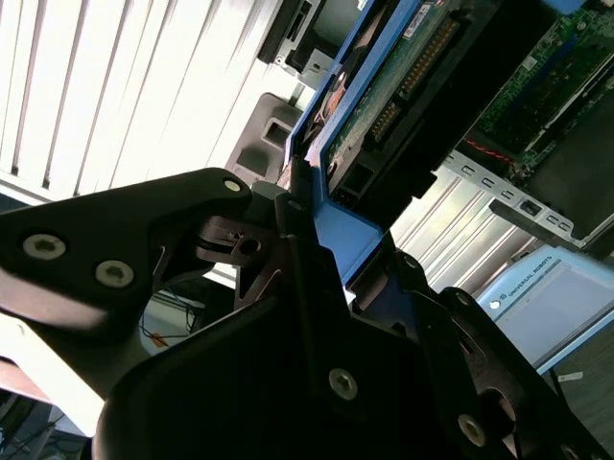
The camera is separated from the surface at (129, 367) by 6.7 centimetres.
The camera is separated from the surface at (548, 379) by 191.9 centimetres.
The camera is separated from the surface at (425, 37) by 11.3 centimetres.
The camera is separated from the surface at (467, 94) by 11.2 centimetres.
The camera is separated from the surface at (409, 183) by 12.9 centimetres.
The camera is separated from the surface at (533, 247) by 52.9 centimetres.
